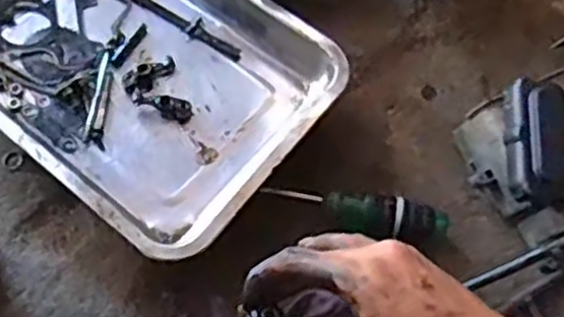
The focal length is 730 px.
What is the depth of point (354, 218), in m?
0.62
